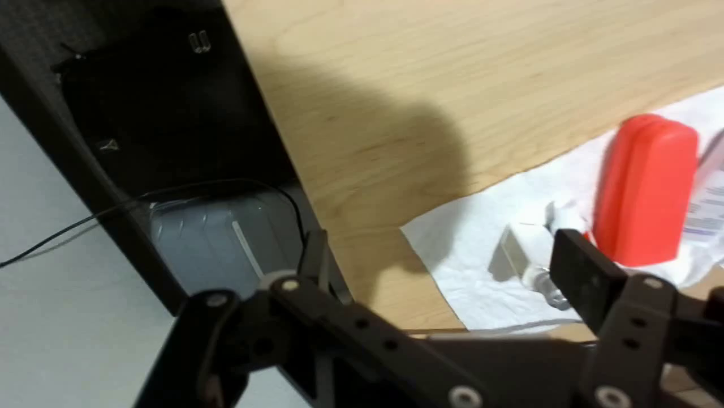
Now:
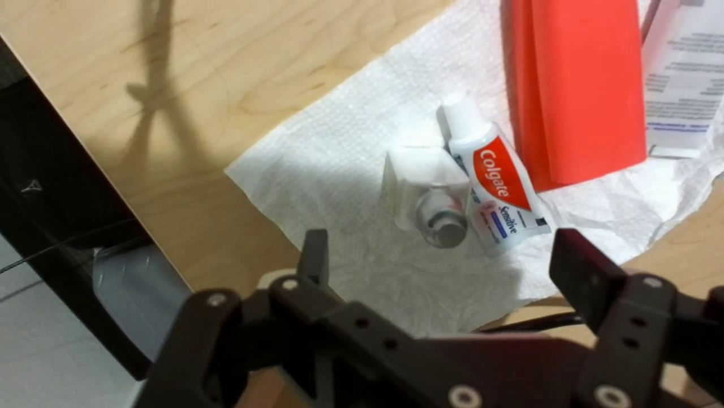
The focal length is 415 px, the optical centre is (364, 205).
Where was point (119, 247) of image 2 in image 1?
[177, 203]
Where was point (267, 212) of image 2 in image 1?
[420, 253]
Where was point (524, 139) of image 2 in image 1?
[601, 227]
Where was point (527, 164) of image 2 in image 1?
[598, 242]
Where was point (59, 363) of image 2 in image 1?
[113, 297]
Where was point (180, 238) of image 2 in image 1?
[356, 262]
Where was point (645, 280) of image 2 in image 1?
on the gripper
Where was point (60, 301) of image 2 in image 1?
[112, 242]
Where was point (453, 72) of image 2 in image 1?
[564, 184]
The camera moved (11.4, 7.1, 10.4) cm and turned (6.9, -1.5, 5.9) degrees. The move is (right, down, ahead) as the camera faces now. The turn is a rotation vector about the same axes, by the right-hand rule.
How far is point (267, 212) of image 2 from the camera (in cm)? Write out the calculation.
Match in image 1: (420, 253)
Lens distortion: small
With the camera's turn undone = (420, 253) rotated by (-6.9, 1.5, -5.9) degrees = (440, 298)
Shift in x = 440 − 267 = 173 px
Pixels from centre = 440 − 364 = 76 px
Depth = (focal length × move right − pixels from centre × move ahead) / shift = (415 × 11.4 − 76 × 10.4) / 173 = (4731 − 790.4) / 173 = 3940.6 / 173 = 22.8 cm
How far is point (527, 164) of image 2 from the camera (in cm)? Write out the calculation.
Match in image 1: (598, 242)
Lens distortion: small
With the camera's turn undone = (598, 242) rotated by (-6.9, 1.5, -5.9) degrees = (621, 268)
Shift in y = 268 − 164 = 104 px
Pixels from centre = 268 − 205 = 63 px
Depth = (focal length × move down − pixels from centre × move ahead) / shift = (415 × 7.1 − 63 × 10.4) / 104 = (2946.5 − 655.2) / 104 = 2291.3 / 104 = 22.0 cm
